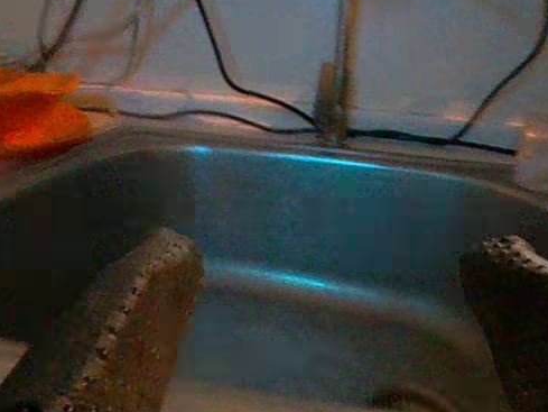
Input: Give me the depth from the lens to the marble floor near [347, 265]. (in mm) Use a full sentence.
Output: I don't see the marble floor anywhere in the frame.
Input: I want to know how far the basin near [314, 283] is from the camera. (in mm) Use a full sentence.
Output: The picture puts the basin near [314, 283] at a depth of 522 mm.
